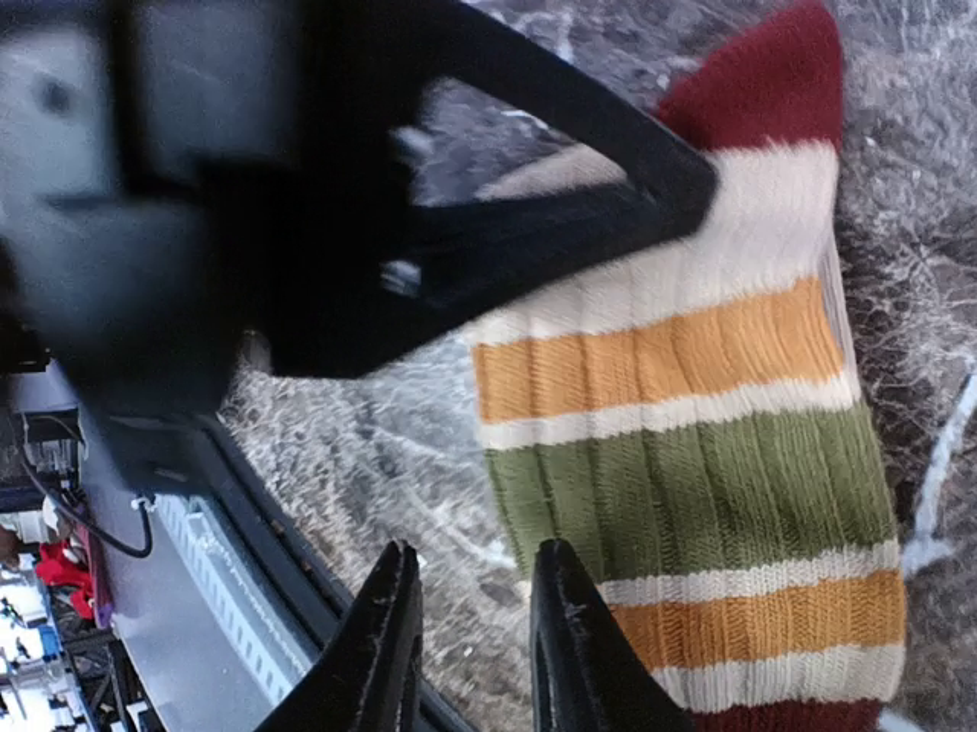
> distance camera the sock at (687,458)
A rough figure will do. Say it as you would aloud.
Ten centimetres
> Where is the sock at (687,458) left-right relative to the gripper fingers, and how far? A rough figure will do. Say it as you would aloud.
Four centimetres to the right
